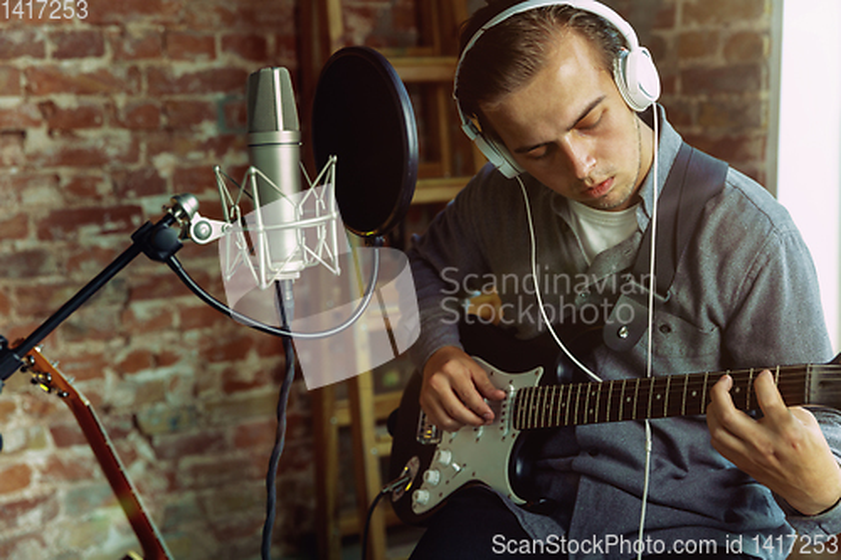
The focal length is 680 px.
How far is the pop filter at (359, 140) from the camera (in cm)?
79.2
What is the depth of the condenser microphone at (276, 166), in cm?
73.7
